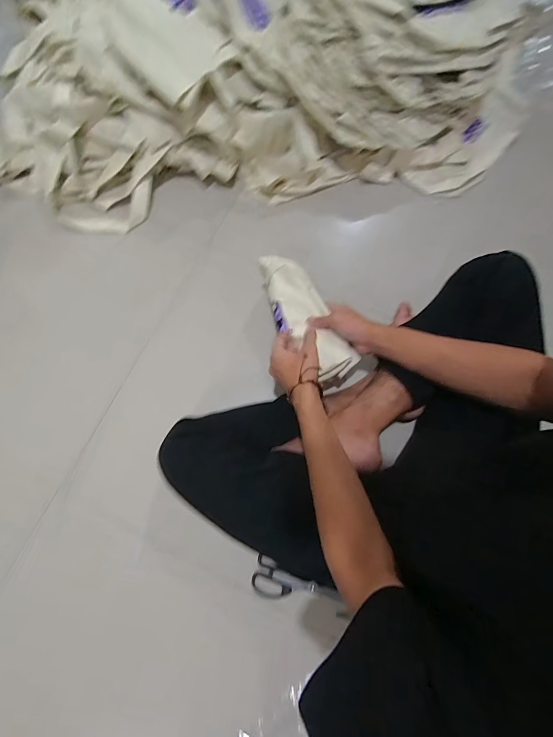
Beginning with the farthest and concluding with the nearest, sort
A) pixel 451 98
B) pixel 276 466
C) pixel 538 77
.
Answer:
pixel 538 77 > pixel 451 98 > pixel 276 466

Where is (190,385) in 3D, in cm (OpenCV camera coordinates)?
(-17.0, 3.4, 70.2)

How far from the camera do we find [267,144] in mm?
836

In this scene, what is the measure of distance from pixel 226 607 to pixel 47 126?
3.388 feet

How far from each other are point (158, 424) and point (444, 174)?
2.865ft

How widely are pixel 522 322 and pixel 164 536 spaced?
74.8 cm

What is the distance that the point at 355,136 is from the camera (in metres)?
0.758

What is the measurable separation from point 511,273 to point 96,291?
2.726 feet

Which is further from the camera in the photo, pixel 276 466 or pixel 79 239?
pixel 79 239

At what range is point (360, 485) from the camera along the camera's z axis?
45.1cm

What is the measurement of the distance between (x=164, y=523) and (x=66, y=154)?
82.0 centimetres

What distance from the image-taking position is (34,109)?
2.489 ft

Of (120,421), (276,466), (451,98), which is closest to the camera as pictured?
(276,466)

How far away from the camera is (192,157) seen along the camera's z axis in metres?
0.799

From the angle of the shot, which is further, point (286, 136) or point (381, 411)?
point (286, 136)

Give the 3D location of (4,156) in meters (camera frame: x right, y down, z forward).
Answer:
(-0.644, -0.500, 0.834)

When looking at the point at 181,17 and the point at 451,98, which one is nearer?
the point at 181,17

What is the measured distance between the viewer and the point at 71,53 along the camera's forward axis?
2.268 feet

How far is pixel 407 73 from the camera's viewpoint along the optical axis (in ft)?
2.313

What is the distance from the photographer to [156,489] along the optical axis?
2.188ft

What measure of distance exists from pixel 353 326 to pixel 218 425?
0.956 ft

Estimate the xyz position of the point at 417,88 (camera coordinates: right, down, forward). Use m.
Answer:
(0.291, -0.576, 0.726)

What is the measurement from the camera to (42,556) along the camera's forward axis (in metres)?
0.604
